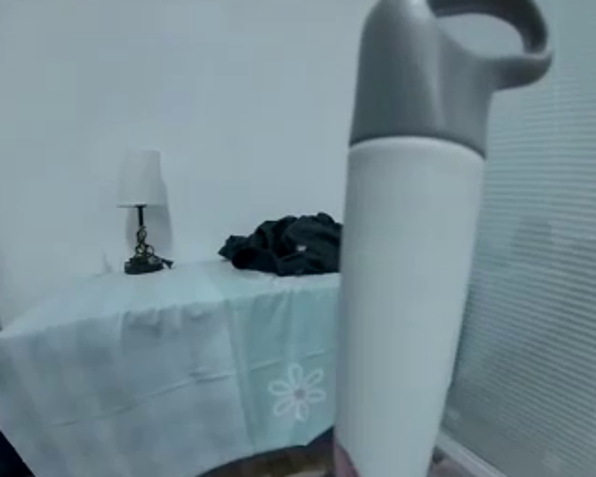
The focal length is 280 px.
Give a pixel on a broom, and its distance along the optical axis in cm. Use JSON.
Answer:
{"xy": [403, 281], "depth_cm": 4.7}

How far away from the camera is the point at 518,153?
706mm

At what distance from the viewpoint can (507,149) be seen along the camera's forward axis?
2.434 ft

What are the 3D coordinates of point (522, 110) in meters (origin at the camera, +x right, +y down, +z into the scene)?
(0.631, -0.445, 0.696)

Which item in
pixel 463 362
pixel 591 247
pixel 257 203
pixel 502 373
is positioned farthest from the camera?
pixel 257 203

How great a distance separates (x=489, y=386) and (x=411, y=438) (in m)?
1.003

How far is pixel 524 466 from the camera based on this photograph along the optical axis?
1.673 ft

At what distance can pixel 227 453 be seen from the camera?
0.567 m

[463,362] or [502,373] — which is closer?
[502,373]

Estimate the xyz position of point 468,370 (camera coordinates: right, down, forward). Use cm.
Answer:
(60.2, 44.8, 79.3)

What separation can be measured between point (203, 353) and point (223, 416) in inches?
6.58

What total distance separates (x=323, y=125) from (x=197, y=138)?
0.489m

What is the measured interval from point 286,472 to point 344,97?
5.080 ft

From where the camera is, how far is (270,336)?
0.594 m

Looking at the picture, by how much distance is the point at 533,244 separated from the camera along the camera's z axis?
0.640m

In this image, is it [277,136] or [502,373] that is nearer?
[502,373]

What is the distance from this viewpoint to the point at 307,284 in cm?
66.1

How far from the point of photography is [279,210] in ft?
3.843
